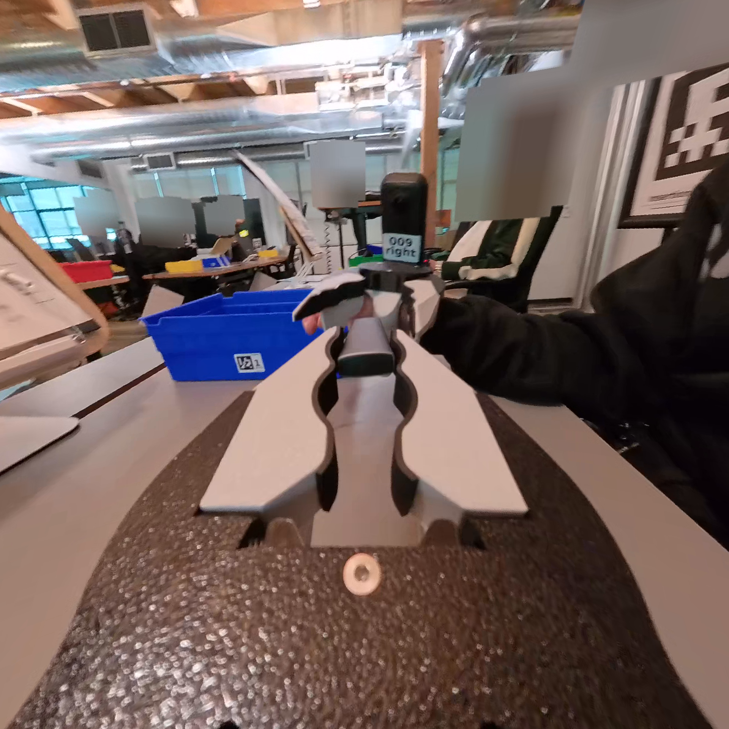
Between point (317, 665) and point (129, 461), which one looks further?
point (129, 461)

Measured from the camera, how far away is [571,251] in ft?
12.039

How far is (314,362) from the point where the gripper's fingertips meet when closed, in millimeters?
49

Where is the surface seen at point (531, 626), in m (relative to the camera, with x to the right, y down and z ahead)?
(0.024, 0.038, 0.045)

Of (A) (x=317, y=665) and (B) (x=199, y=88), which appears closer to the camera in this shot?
(A) (x=317, y=665)

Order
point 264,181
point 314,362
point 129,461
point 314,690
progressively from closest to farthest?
point 314,690 < point 314,362 < point 129,461 < point 264,181

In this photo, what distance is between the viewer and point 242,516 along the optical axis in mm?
62

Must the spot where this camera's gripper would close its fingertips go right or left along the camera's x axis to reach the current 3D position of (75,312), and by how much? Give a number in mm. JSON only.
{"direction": "left", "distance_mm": 339}

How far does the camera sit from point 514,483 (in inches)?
2.71

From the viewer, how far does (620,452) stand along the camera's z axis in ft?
1.116

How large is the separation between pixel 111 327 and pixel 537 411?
5.203 m

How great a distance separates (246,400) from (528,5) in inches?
167.87

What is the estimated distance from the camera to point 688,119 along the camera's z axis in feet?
1.685

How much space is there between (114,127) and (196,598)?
742.2 cm

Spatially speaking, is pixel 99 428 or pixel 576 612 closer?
pixel 576 612

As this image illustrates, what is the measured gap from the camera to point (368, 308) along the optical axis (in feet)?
0.981

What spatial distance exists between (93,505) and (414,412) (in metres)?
0.301

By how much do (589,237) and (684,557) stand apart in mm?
4253

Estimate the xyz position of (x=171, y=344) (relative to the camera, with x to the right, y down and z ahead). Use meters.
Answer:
(-0.278, -0.029, 0.440)

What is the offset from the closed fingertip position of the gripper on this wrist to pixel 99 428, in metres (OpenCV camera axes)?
(-0.313, 0.090, 0.209)

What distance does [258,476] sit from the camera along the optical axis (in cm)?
7.0

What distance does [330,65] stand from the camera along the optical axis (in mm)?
3776

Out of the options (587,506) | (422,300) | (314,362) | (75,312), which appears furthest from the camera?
(75,312)

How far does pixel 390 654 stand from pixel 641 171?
2.893 ft

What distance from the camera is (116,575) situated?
0.053 m

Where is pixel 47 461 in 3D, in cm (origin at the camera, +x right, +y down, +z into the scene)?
(-31.8, 9.7, 30.7)

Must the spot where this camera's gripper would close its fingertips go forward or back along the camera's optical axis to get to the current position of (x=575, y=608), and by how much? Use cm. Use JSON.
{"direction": "back", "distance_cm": 10.6}
